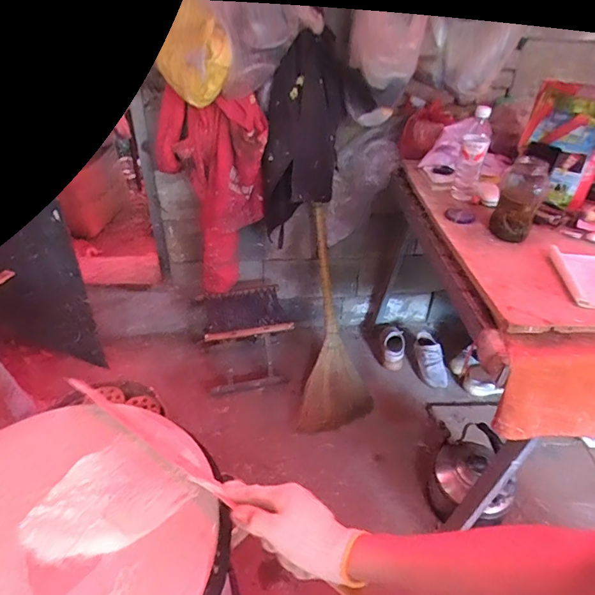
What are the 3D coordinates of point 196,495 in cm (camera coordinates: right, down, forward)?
(-12.1, 23.5, 53.5)

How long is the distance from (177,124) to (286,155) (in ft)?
1.10

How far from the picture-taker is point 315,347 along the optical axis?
1.91m

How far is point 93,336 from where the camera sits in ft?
4.41

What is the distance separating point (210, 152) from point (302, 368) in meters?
0.90

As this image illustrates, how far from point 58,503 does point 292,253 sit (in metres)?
1.40

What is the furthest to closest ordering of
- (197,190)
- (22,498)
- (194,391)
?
(194,391), (197,190), (22,498)

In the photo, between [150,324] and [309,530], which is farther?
[150,324]

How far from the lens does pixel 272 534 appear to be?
44.6cm

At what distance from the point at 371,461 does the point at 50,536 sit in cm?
114.4

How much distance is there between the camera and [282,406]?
171.6 centimetres

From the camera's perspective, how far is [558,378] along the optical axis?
792 millimetres

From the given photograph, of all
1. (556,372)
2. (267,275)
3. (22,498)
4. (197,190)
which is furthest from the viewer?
(267,275)

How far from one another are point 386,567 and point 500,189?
963 mm

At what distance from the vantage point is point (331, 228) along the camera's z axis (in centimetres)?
165.6

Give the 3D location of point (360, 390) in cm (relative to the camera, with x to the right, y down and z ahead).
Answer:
(23.2, 34.2, 165.5)

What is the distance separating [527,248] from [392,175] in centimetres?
50.4

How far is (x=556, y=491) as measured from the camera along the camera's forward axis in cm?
141.8

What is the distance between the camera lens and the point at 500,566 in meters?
0.35

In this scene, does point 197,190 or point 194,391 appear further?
point 194,391

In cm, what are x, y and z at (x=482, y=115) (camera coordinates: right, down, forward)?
(49.7, -49.0, 120.8)

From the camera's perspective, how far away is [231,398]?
163.8cm

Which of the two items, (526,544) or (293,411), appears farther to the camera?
(293,411)
